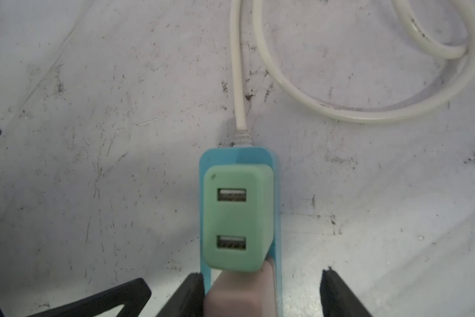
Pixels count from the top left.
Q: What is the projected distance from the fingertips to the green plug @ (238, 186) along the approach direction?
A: 13 mm
